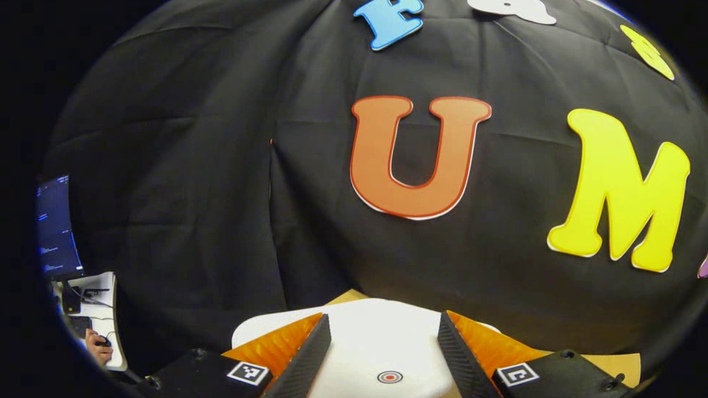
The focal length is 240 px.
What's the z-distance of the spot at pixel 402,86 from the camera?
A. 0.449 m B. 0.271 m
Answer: A.
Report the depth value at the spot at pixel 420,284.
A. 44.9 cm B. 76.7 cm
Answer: A.
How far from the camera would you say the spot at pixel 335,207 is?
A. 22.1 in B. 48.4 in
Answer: A.
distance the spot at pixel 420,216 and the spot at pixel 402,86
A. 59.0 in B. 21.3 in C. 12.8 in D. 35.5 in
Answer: C.
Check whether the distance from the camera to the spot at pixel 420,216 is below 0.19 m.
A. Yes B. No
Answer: B.
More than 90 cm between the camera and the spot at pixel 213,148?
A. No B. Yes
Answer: A.
